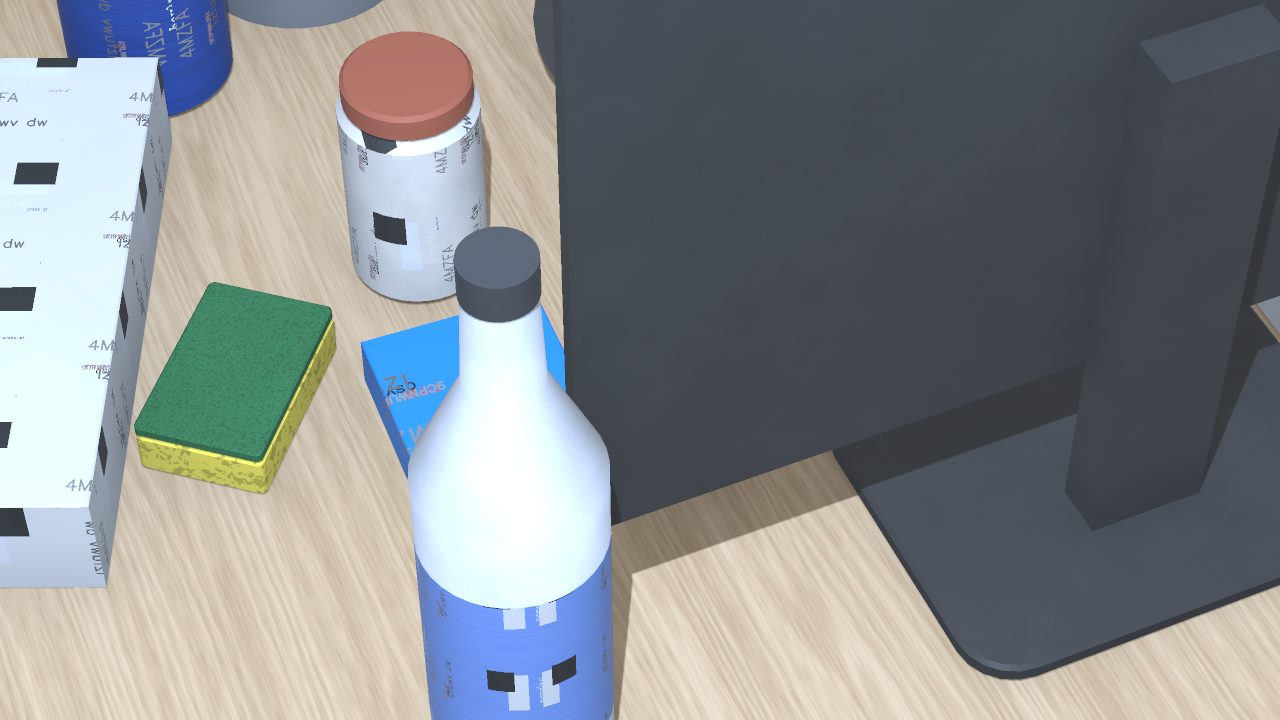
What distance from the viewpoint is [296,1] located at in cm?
153.5

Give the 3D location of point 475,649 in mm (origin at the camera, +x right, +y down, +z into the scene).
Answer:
(-63, 111, 1132)

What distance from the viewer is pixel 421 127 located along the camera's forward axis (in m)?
1.330

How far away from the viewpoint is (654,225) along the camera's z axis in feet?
3.561

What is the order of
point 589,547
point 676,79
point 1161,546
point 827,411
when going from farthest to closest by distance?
1. point 1161,546
2. point 827,411
3. point 589,547
4. point 676,79

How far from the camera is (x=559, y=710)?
3.820ft

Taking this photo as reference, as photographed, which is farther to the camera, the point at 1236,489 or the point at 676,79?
the point at 1236,489

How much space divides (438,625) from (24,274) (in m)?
0.327

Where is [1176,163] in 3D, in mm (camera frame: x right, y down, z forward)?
(208, -76, 1145)

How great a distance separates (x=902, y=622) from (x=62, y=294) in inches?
16.05

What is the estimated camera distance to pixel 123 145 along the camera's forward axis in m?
1.408

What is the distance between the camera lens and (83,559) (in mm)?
1288

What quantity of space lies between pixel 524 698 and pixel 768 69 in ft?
0.891

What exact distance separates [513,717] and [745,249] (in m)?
0.208

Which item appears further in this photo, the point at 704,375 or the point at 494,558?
the point at 704,375

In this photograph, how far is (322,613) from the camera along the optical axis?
1.294 meters

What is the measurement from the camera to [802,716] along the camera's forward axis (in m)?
1.257

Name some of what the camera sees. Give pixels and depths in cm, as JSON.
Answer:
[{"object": "jar", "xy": [410, 161], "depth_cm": 134.1}]
